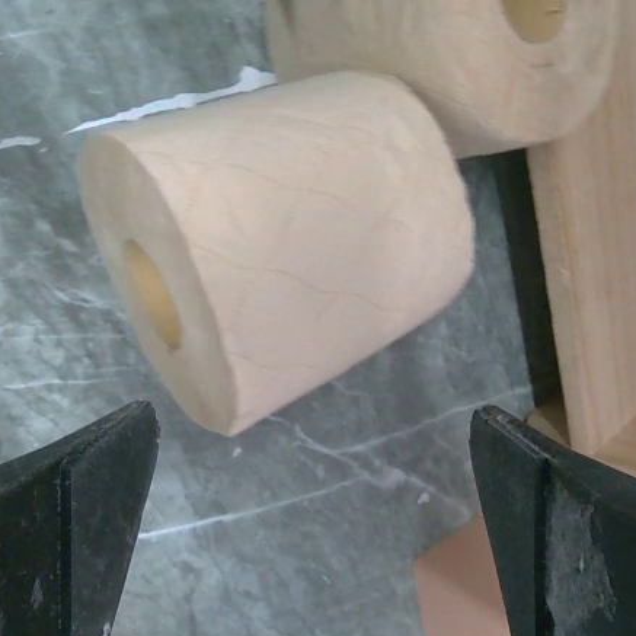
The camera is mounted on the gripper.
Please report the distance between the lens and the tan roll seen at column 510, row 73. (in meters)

0.206 meters

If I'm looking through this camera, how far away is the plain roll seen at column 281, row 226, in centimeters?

16.8 centimeters

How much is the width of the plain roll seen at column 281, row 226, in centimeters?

9.7 centimeters

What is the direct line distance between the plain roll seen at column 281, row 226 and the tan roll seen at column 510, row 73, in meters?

0.108 meters

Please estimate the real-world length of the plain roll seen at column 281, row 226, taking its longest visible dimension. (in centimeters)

14.3 centimeters

